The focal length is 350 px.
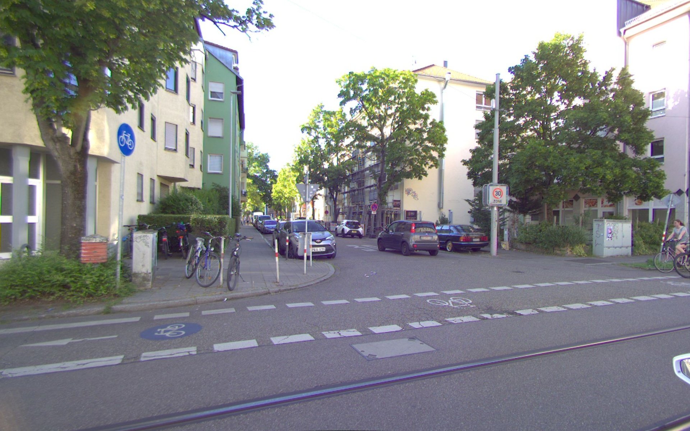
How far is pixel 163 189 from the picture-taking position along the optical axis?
18551 mm

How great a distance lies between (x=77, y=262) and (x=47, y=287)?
1.77 ft

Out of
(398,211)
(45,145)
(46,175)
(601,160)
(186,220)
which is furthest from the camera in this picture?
(398,211)

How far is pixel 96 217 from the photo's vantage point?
10.8 m

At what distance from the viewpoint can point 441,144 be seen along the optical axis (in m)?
29.5

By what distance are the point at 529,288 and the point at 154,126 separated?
53.7 feet

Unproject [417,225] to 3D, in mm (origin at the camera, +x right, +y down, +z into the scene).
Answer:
(2932, 276, 14847)

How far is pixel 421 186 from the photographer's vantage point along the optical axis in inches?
1310

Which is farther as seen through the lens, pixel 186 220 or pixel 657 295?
pixel 186 220

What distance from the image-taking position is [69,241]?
639cm

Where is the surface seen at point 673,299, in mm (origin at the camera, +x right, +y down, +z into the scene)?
(6470, 1555, 7027)

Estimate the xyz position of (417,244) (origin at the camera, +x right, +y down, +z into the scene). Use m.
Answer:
(2.84, 1.02, 14.43)

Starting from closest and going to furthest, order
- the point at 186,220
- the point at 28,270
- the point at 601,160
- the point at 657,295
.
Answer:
1. the point at 28,270
2. the point at 657,295
3. the point at 186,220
4. the point at 601,160

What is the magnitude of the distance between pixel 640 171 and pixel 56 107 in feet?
72.2

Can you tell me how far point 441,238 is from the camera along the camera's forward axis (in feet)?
49.0

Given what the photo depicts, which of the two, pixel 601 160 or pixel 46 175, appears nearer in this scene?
pixel 46 175

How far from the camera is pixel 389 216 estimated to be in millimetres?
35863

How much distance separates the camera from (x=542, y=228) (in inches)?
669

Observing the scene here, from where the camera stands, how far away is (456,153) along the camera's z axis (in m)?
34.3

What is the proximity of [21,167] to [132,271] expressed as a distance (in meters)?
4.44

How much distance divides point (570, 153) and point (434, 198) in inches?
689

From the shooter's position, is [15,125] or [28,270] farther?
[15,125]

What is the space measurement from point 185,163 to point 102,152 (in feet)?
30.3
